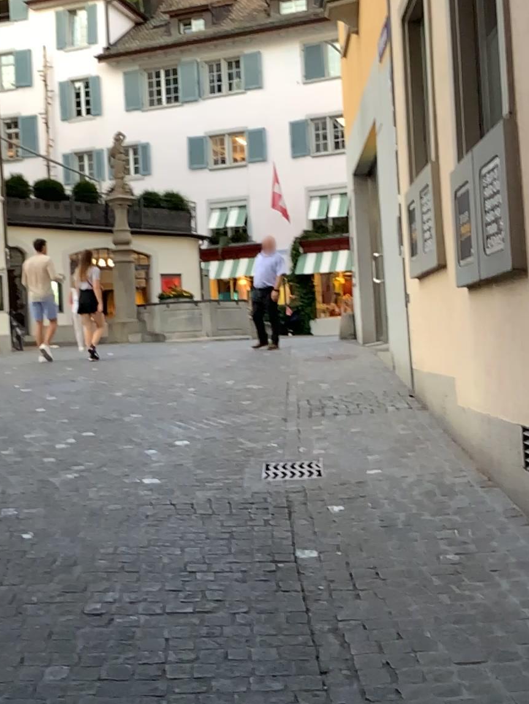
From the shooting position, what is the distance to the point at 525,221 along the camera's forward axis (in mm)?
4235

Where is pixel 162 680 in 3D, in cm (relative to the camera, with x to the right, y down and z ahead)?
(-32, 104, 315)

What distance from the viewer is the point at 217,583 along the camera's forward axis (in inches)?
159

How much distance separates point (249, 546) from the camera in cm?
451

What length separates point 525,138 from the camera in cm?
411

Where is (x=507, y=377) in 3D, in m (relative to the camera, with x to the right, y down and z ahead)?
(1.20, 0.12, 4.91)

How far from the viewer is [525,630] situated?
344 cm

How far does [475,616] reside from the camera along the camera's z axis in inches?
141

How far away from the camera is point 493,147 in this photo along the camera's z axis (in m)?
4.83

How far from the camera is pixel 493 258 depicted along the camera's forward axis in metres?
4.89

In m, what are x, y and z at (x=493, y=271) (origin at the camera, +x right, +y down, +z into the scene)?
(1.14, -0.40, 4.91)

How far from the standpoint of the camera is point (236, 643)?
11.3 feet
